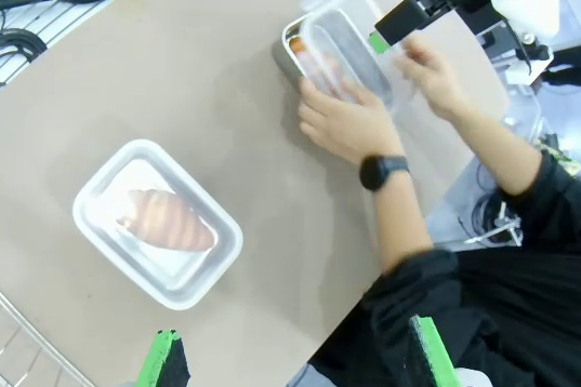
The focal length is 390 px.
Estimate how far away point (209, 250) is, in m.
0.508
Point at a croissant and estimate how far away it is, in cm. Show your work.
Pixel: (162, 222)
Edge pixels: (160, 247), (179, 197)
Size in pixels = √((179 - 160)² + (247 - 197)²) = 53 px
Physical size ≈ 6.6 cm
Distance = focal length × physical size / size in pixels = 390 × 6.6 / 53 = 48.6 cm
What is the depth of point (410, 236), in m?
0.466
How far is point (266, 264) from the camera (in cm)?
55.9
